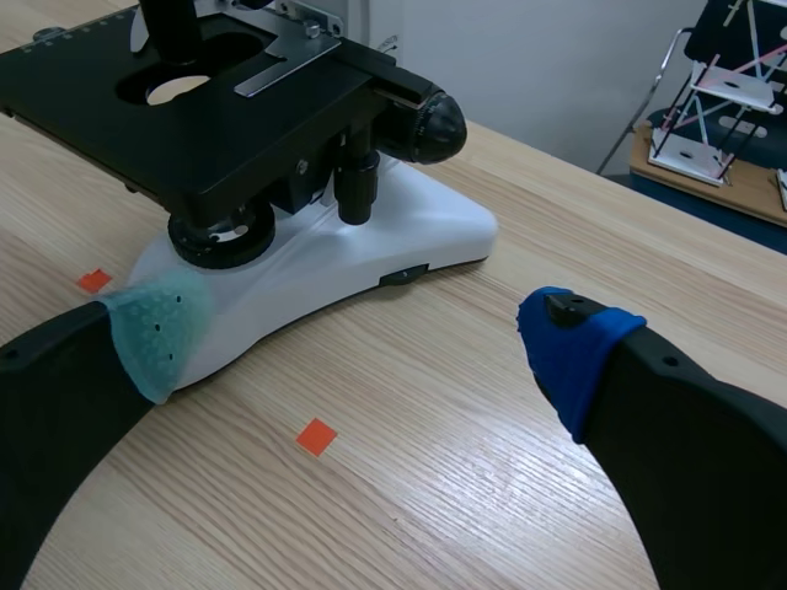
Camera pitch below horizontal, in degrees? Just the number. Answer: 52
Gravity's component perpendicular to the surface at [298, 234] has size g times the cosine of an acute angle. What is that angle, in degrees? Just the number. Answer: 26
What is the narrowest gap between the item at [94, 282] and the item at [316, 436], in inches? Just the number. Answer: 7.8
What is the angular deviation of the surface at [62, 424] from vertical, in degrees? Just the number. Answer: 11
